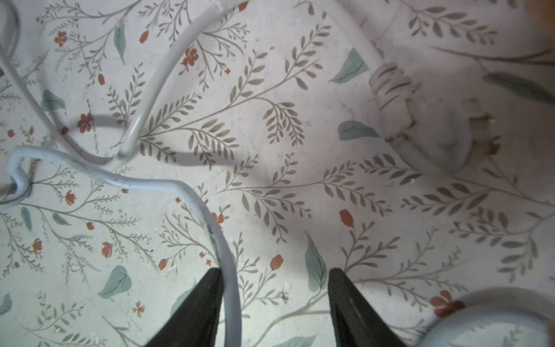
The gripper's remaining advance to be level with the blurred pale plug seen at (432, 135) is 1.6 cm.
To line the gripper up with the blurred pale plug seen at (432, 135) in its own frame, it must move 6.4 cm up.
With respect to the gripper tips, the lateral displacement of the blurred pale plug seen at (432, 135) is 6.4 cm right.
